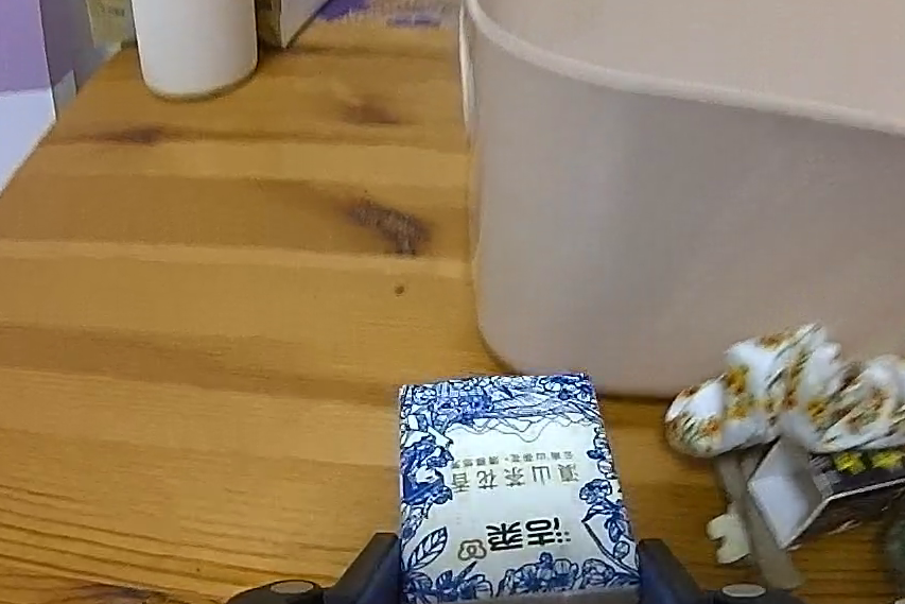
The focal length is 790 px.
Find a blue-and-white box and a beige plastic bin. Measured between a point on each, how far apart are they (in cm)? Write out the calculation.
Blue-and-white box: pixel (517, 531), depth ≈ 14.2 cm
Beige plastic bin: pixel (729, 123), depth ≈ 16.7 cm
Gap in the image plane ≈ 9.6 cm
Depth gap = 16.7 - 14.2 = 2.5 cm
Straight-line distance = √(gap in the image plane² + depth gap²) = √(9.6² + 2.5²) = 9.9 cm
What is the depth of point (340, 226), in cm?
30.6
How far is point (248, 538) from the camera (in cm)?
20.9
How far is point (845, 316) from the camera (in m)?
0.217
